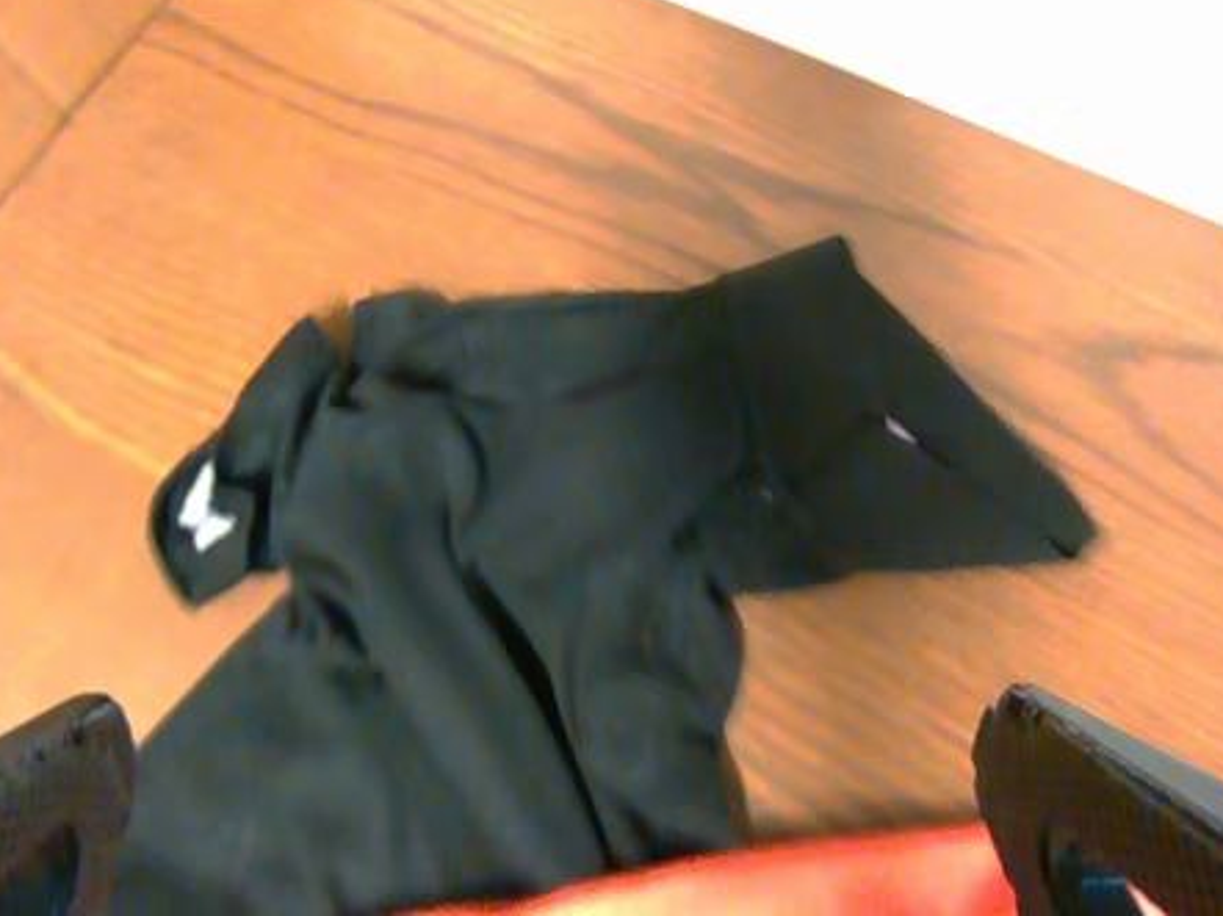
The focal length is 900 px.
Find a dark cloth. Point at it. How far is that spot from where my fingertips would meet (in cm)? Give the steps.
Where the fingertips would meet: pixel (547, 736), depth ≈ 9.5 cm
Dark cloth: pixel (571, 463), depth ≈ 38.7 cm
Ahead = object depth − fingertip depth = 38.7 − 9.5 = 29.2 cm
Right of the fingertips ≈ 0.7 cm
Down from the fingertips ≈ -1.4 cm
Distance = √(ahead² + right² + down²) = √(29.2² + 0.7² + (-1.4)²) = 29.2 cm
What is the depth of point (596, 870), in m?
0.339
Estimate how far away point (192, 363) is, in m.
0.430
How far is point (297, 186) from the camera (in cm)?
46.1
